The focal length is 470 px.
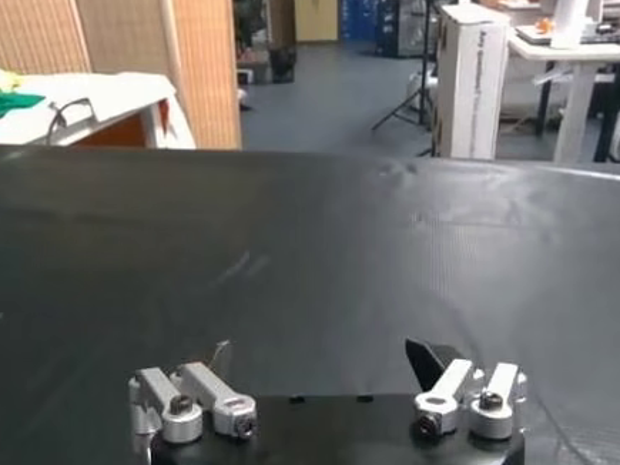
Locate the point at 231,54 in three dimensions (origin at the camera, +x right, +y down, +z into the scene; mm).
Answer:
(-432, -972, 2577)

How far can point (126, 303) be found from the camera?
35.2cm

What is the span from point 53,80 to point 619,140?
2509 millimetres

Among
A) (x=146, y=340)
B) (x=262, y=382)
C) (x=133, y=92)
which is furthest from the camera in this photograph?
(x=133, y=92)

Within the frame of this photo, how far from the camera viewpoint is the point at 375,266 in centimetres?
37.7

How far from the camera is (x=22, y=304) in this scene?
357 millimetres

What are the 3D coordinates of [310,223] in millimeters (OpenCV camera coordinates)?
(0, -9, 446)

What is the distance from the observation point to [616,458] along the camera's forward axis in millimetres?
224

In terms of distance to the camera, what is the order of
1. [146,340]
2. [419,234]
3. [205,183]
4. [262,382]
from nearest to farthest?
1. [262,382]
2. [146,340]
3. [419,234]
4. [205,183]

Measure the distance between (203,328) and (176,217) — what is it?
181mm

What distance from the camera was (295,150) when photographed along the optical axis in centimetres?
305.0

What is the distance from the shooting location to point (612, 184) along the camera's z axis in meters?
0.485

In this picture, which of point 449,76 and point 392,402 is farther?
point 449,76

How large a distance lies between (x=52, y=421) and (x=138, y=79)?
42.77 inches

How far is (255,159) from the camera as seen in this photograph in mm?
605

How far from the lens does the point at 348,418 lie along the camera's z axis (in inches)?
5.94

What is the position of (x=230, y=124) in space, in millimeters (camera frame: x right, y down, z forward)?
(-464, -621, 2718)

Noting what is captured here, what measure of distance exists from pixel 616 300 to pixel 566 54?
101.3 cm

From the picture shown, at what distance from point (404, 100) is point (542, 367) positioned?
3836mm

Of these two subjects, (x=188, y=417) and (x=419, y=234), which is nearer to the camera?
(x=188, y=417)

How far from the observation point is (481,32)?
1112 mm

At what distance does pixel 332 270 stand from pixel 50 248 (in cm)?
26.7
